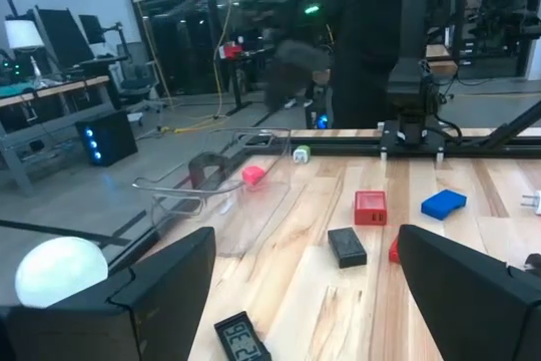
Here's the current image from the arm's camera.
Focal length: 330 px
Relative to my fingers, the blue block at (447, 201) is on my right.
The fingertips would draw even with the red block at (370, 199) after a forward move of 36 cm.
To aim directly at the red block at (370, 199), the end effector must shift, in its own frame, down.
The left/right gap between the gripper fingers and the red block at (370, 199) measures 12 cm to the right.
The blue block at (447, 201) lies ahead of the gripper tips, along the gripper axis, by 35 cm.
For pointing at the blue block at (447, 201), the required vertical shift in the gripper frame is down.
